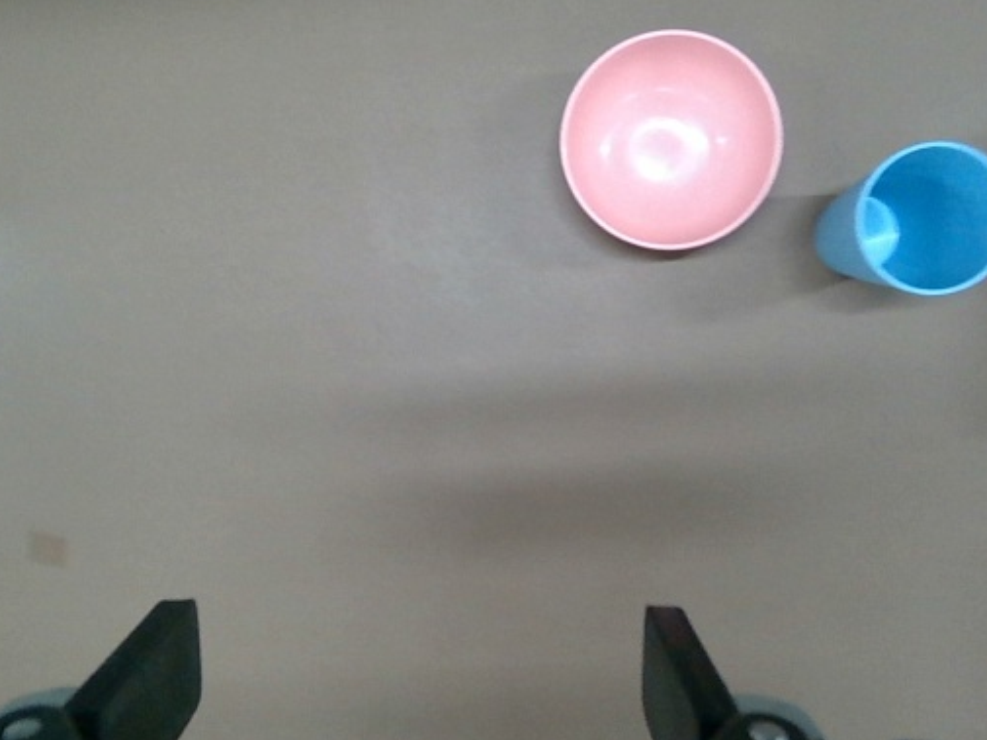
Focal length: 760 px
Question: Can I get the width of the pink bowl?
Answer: 0.137m

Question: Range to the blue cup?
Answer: 0.471m

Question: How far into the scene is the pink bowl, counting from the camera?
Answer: 0.506m

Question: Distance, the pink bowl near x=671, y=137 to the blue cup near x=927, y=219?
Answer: 0.168m

